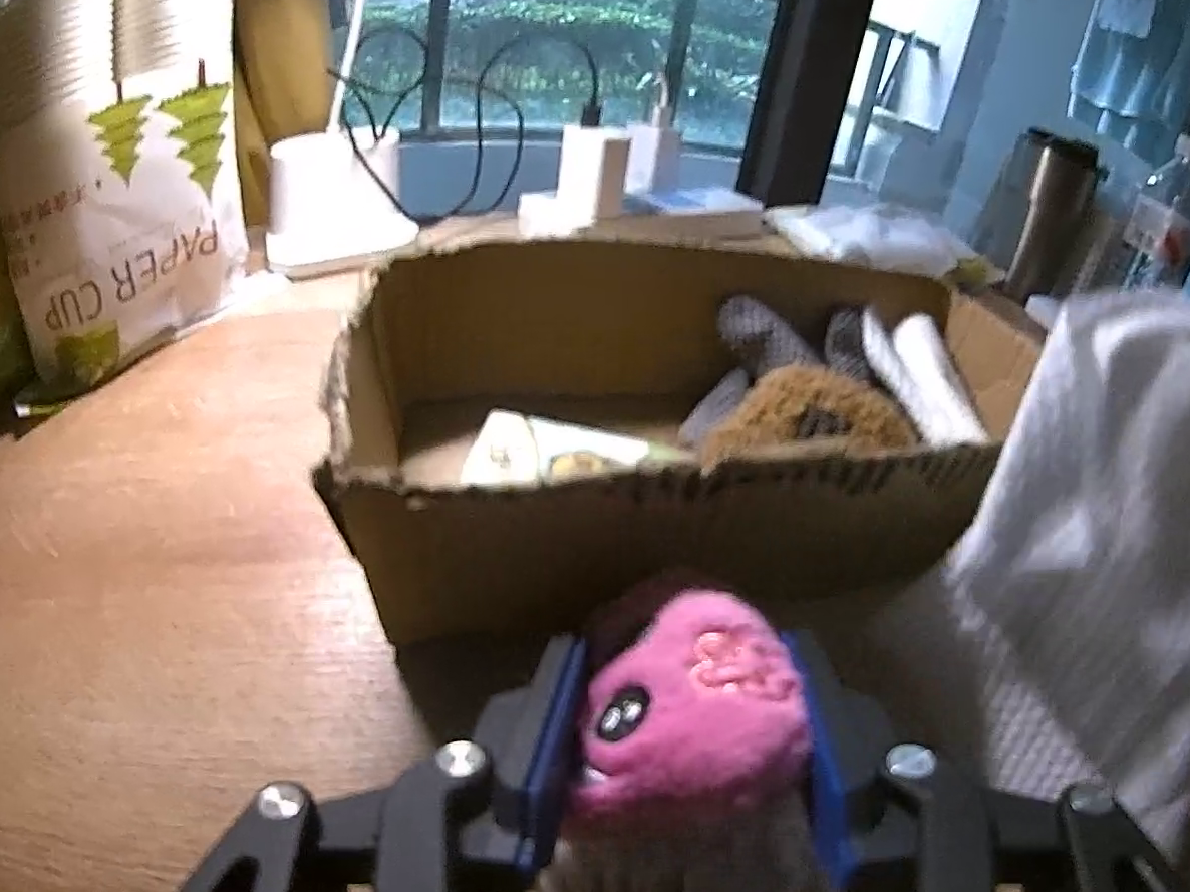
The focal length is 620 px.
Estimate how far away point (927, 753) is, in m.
0.08
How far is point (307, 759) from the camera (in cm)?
12.4
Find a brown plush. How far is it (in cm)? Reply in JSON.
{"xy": [798, 403], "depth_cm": 19.6}
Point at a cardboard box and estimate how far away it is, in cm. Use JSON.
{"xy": [603, 335], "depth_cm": 23.9}
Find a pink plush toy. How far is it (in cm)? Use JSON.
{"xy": [697, 715], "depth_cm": 9.2}
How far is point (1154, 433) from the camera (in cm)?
9.5
